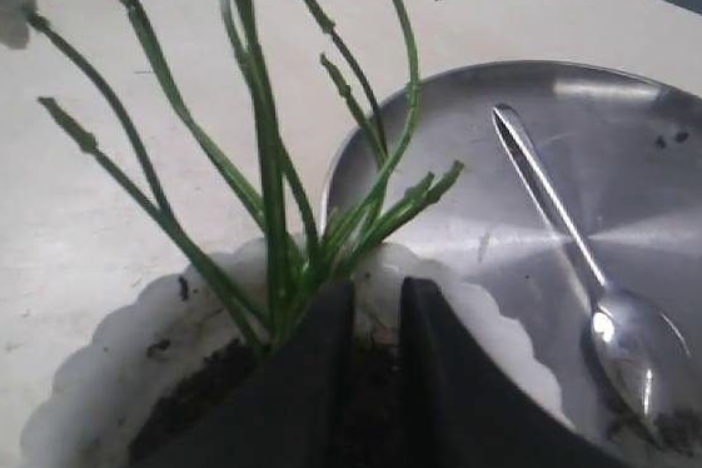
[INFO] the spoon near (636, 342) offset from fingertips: 104 mm to the right, 85 mm down and 108 mm forward
